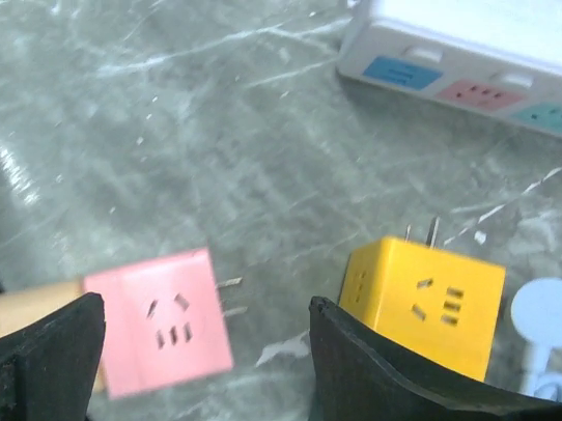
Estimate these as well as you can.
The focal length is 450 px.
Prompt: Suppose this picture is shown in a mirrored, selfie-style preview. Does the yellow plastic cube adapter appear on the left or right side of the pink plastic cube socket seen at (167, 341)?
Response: left

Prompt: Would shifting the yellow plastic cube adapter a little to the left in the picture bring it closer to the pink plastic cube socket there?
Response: yes

